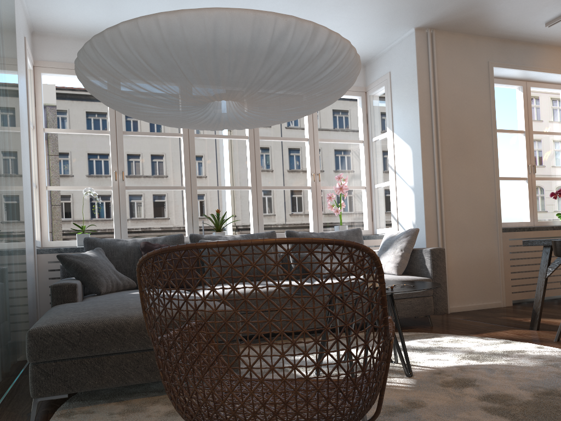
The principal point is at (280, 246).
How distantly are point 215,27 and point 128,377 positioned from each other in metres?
1.57

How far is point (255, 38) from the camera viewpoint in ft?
6.44

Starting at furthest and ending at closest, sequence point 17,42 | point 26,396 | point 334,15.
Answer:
point 334,15
point 17,42
point 26,396

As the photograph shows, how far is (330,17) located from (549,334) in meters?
3.23

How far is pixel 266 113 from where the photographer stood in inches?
105

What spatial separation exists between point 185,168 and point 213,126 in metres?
2.05

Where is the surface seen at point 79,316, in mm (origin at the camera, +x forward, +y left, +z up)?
(2285, 950, -328)

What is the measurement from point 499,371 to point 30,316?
3.18m

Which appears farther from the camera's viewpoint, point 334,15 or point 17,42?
point 334,15

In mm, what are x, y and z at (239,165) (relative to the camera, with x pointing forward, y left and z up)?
(55564, 4681, 9300)

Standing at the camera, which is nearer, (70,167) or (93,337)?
(93,337)

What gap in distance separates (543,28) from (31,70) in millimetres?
4927

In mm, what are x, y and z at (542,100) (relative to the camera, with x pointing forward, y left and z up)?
(46327, -25068, 13988)

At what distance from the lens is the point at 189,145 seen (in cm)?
487

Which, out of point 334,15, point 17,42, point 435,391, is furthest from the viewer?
point 334,15

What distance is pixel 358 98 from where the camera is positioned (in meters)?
33.7

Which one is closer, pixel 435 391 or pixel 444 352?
pixel 435 391

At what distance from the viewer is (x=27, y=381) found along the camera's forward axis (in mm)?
2824

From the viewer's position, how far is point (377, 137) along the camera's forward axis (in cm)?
543

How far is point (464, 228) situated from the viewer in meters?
4.86

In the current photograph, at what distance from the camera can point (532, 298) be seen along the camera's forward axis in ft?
17.5

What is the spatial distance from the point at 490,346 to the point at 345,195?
2.53 metres

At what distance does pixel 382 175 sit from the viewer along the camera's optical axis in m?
31.1
